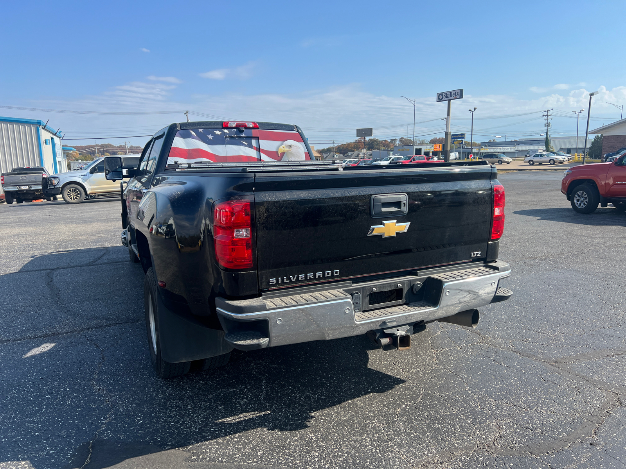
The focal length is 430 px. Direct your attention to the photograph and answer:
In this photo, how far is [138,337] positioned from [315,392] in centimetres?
201

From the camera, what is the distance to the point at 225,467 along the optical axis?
7.95 feet

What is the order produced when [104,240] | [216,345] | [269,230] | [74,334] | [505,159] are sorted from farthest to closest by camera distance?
1. [505,159]
2. [104,240]
3. [74,334]
4. [216,345]
5. [269,230]

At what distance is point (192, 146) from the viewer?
4832 millimetres

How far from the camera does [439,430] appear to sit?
9.00ft

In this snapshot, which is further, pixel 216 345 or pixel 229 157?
pixel 229 157

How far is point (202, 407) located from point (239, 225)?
1426 millimetres

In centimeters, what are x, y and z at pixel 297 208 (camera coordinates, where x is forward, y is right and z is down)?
(259, -10, -15)

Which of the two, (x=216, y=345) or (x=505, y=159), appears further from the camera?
(x=505, y=159)

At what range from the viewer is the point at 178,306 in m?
2.92

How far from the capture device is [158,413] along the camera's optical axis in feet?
9.66

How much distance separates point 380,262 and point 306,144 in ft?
10.6

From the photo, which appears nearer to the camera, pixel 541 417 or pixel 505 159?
pixel 541 417

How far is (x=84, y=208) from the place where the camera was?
17.4m

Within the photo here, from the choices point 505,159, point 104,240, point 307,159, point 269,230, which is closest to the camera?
point 269,230

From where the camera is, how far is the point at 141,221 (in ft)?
12.9

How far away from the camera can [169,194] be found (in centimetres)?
311

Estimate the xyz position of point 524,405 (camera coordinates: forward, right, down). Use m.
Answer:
(3.01, 1.48, 1.20)

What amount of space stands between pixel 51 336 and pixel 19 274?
318 cm

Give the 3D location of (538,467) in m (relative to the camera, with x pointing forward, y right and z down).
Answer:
(2.42, 1.26, 1.31)

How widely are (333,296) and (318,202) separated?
58 cm

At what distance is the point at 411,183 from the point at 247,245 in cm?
122

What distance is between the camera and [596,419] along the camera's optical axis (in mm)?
2854
